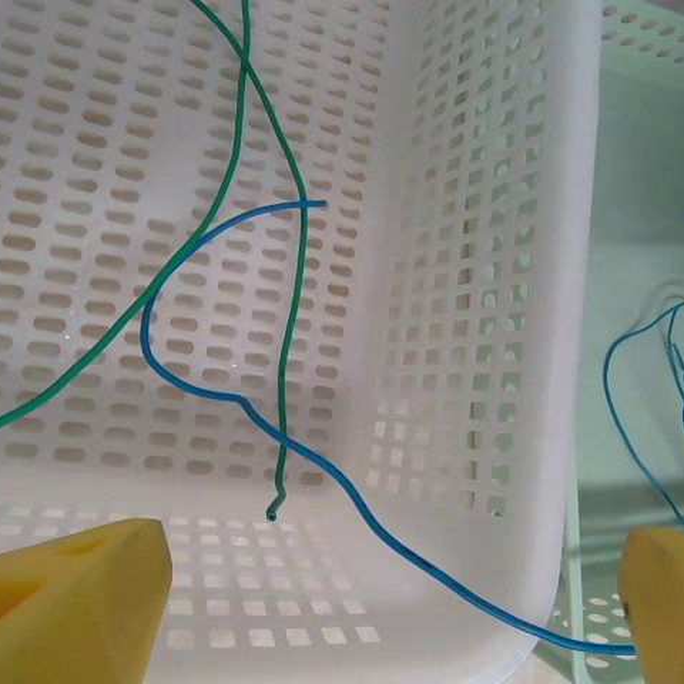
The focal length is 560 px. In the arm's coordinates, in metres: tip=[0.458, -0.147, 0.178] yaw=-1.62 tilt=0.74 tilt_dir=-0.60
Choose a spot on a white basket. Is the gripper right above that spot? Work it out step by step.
White basket: at (439, 117)
Spot straight below the gripper: (232, 480)
Error right in the picture ≈ 0.074 m
Error up in the picture ≈ 0.159 m
Picture right, in the arm's axes = (cos(yaw), sin(yaw)) = (cos(-1.62), sin(-1.62)) = (-0.049, -0.999)
Picture up, in the arm's axes = (-sin(yaw), cos(yaw)) = (0.999, -0.049)
Move = error right · picture right + error up · picture up = 0.074 · (-0.049, -0.999) + 0.159 · (0.999, -0.049) = (0.155, -0.082) m
Goal = tip + move = (0.458, -0.147) + (0.155, -0.082) = (0.613, -0.229) m
Distance to move = √(0.155² + (-0.082)²) = 0.175 m
Lined up (within 0.02 m)? 0.175 ≥ 0.02, so no
